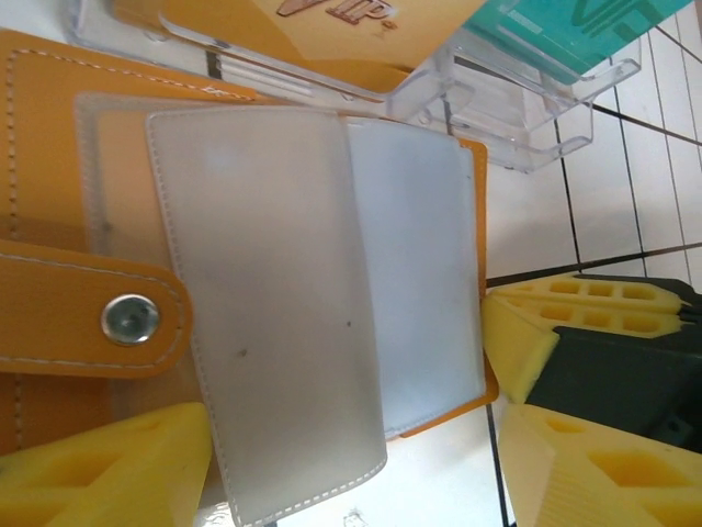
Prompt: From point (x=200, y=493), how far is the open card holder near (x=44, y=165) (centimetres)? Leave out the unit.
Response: 7.5

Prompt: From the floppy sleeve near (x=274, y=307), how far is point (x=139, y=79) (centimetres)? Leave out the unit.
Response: 6.2

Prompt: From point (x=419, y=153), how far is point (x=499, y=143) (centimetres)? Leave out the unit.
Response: 7.7

